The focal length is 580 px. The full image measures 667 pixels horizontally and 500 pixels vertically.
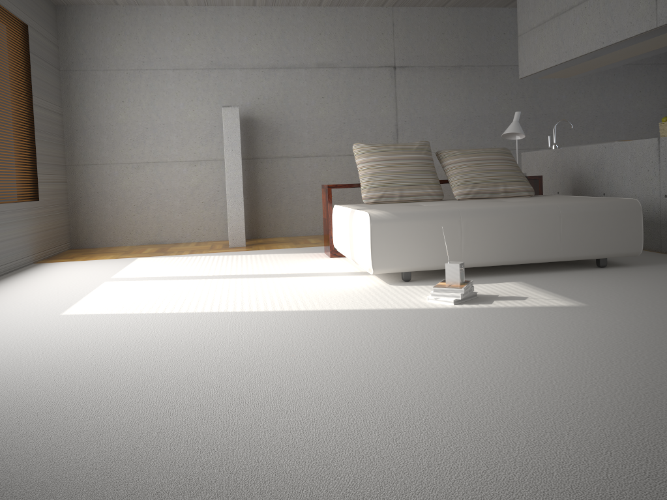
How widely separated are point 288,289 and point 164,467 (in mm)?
2534

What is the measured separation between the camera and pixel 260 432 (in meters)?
1.82

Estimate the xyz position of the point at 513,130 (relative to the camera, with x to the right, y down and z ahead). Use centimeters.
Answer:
(188, -124, 594)

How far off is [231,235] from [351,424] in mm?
5258

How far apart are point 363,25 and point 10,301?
574 cm

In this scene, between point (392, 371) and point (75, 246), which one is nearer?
point (392, 371)

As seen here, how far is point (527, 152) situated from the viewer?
23.9 ft

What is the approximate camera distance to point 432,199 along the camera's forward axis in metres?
5.42

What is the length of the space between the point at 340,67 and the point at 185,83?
2114 millimetres

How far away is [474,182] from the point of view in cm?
539

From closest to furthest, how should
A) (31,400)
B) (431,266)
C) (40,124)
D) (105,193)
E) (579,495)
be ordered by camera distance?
(579,495)
(31,400)
(431,266)
(40,124)
(105,193)

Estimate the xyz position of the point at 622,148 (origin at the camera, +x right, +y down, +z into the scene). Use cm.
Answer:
(277, -97, 546)

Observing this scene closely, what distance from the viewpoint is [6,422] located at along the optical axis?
198 cm

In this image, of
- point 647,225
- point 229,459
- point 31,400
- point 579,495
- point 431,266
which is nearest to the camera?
point 579,495

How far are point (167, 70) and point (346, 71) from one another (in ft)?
7.89

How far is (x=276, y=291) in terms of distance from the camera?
4057 mm

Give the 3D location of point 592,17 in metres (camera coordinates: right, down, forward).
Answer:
(2.64, -2.36, 5.71)

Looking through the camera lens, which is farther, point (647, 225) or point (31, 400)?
point (647, 225)

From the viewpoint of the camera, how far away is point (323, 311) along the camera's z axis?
11.1 feet

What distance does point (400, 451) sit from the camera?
166 centimetres

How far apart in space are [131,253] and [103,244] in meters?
1.11

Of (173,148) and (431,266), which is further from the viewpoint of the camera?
(173,148)

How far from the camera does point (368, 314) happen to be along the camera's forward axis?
328 centimetres
